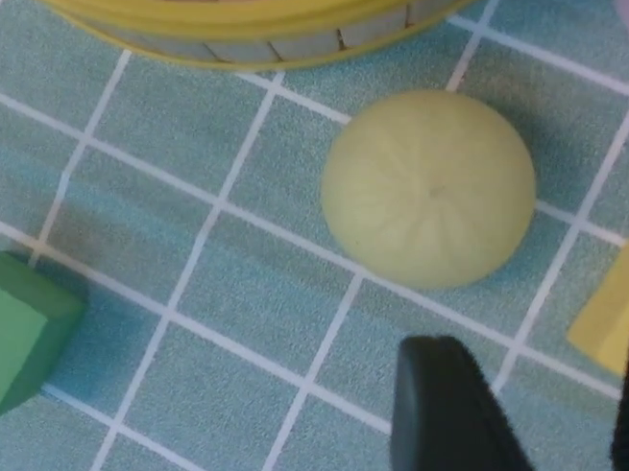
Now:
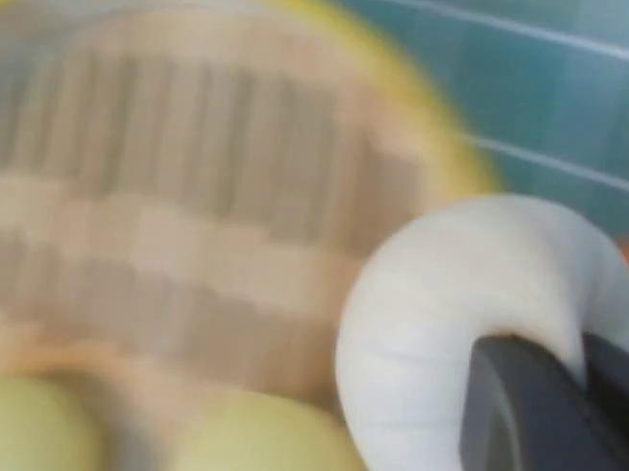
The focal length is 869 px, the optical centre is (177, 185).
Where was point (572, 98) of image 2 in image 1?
out of view
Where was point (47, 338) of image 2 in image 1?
out of view
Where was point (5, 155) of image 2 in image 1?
out of view
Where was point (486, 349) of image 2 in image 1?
on the gripper
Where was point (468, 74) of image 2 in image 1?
out of view
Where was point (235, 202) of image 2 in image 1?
out of view
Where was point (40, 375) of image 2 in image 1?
out of view
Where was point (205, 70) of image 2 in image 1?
out of view
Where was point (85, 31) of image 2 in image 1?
out of view
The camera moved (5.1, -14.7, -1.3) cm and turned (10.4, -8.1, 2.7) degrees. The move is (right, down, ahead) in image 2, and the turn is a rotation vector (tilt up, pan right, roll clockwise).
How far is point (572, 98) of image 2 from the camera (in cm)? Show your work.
Match in image 1: out of view, so can't triangulate
Depth ≈ 26.4 cm
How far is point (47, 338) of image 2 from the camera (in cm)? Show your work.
Match in image 1: out of view, so can't triangulate
Depth ≈ 28.9 cm
